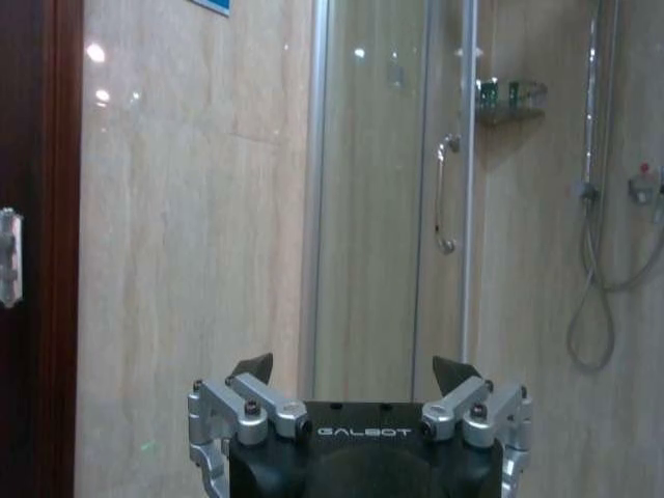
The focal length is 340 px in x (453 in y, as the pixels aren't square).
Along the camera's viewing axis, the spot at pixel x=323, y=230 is 903 mm out.
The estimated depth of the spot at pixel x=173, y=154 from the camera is 743 mm.
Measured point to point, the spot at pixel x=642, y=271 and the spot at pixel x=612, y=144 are 307 mm apart.
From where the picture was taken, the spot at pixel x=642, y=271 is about 988 mm away.
